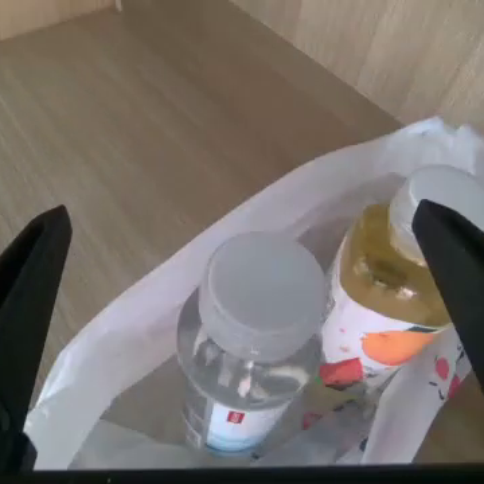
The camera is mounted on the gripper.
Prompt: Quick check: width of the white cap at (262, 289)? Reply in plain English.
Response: Somewhere near 1.5in.

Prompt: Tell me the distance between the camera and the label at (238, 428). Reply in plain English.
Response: 7.3in.

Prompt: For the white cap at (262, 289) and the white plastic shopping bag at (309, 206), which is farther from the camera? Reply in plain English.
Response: The white plastic shopping bag lies farther out.

